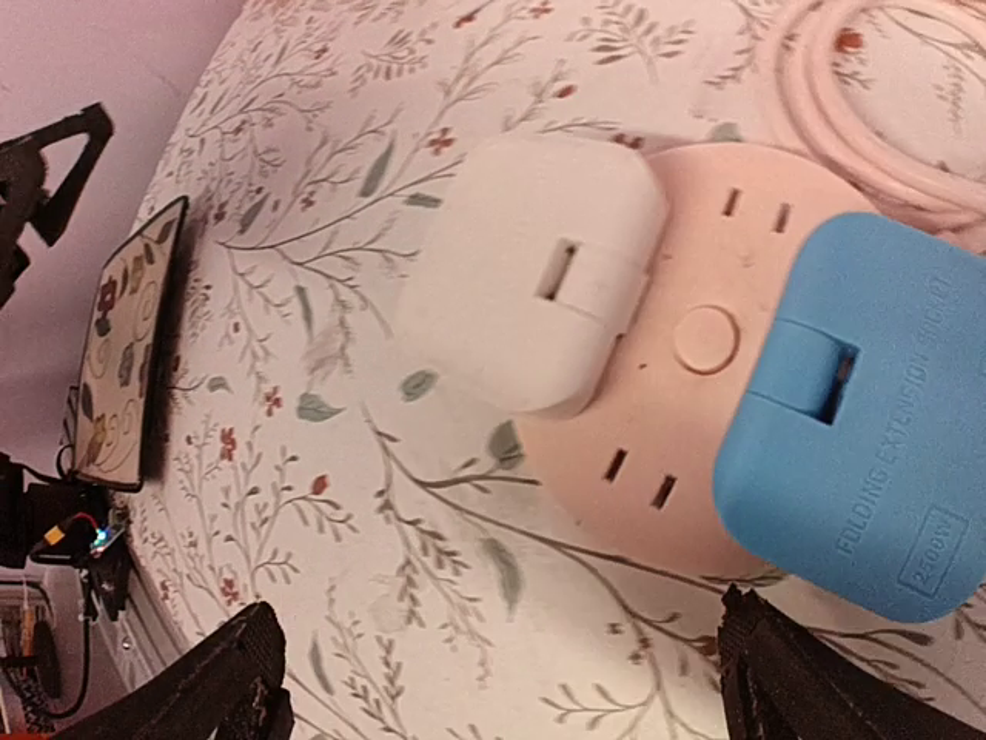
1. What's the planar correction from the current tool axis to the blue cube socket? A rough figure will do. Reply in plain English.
Needs 7 centimetres to the right and 7 centimetres up to point at the blue cube socket.
